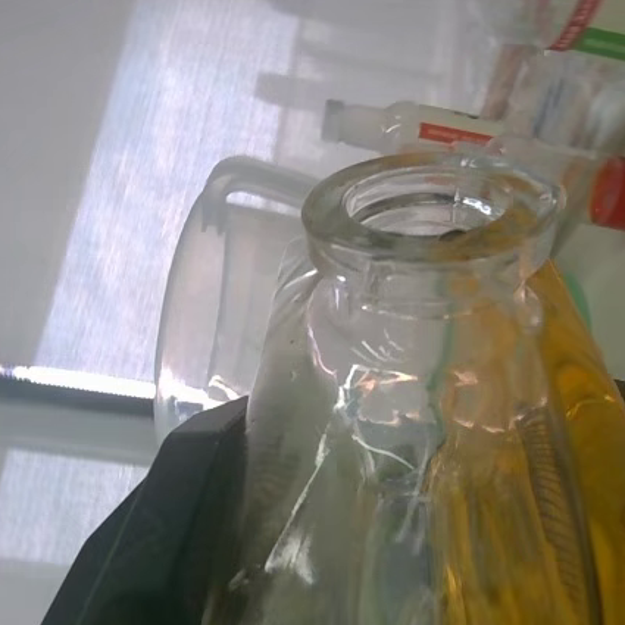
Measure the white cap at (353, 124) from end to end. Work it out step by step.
True span: about 5.7 cm
Opposite edges: (324, 119), (383, 130)
Span in the image = sqrt((383 - 324)^2 + (130 - 119)^2) = 60 px
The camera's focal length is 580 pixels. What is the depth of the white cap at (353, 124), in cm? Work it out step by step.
Depth = focal length * true span / span in the image = 580 * 5.7 / 60 = 55.1 cm
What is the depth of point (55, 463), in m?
0.731
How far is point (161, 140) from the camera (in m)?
0.765
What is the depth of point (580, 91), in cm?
35.1
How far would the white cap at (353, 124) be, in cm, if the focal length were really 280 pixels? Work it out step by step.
Depth = focal length * true span / span in the image = 280 * 5.7 / 60 = 26.6 cm
